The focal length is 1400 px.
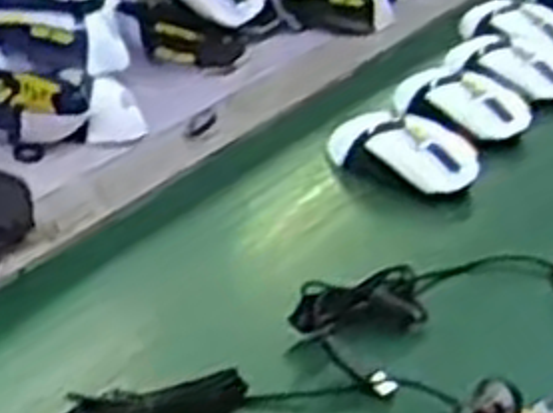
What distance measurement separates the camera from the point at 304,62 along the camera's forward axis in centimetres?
131.3

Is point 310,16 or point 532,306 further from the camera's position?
point 310,16

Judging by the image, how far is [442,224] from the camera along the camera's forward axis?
1.05m

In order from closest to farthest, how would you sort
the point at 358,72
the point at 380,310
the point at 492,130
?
1. the point at 380,310
2. the point at 492,130
3. the point at 358,72

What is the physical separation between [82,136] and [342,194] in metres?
0.20

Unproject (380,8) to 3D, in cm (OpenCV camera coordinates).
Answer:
(10.1, -19.2, 136.7)

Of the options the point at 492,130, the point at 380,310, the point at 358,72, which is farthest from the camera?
the point at 358,72

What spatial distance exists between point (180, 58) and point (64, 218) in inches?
11.28

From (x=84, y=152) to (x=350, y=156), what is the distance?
0.661 ft

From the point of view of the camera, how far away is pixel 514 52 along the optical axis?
124.3 cm

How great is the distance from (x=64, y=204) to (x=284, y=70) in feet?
1.23

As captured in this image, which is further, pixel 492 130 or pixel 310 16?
pixel 310 16

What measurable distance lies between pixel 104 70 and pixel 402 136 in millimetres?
244

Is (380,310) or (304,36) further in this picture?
(304,36)

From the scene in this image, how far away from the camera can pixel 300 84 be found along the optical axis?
1270 mm

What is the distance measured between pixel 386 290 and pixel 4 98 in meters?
0.37

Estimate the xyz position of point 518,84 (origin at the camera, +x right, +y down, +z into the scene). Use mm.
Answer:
(204, -104, 1207)

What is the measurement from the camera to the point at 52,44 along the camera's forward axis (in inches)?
44.26

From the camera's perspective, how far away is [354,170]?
1.06 metres

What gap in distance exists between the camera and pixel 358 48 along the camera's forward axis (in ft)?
4.39

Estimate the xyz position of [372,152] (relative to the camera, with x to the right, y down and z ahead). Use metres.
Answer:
(0.072, -0.041, 1.058)

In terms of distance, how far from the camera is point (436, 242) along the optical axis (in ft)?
3.48

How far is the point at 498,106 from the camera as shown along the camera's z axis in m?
1.16
